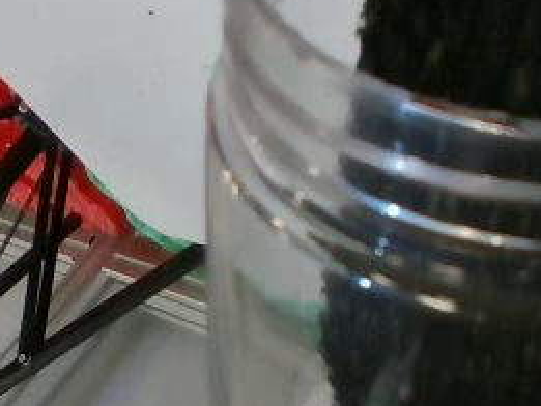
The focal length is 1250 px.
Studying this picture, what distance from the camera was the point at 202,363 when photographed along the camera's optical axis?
1093 mm

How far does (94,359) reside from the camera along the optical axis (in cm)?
119.1

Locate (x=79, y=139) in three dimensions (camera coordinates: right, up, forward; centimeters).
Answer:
(-12.1, 4.1, 79.8)

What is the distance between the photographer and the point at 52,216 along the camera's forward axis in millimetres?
948

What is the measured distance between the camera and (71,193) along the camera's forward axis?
3.761 ft

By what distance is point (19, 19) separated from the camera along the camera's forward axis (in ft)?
2.238

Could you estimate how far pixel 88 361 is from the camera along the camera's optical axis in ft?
3.899

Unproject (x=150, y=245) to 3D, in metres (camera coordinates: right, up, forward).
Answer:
(-0.110, -0.038, 1.142)

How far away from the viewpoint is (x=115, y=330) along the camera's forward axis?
1.208 metres

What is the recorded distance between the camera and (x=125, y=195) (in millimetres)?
832

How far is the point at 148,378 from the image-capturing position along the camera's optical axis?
3.718ft

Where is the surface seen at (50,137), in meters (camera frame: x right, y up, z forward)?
(-0.170, 0.051, 0.970)
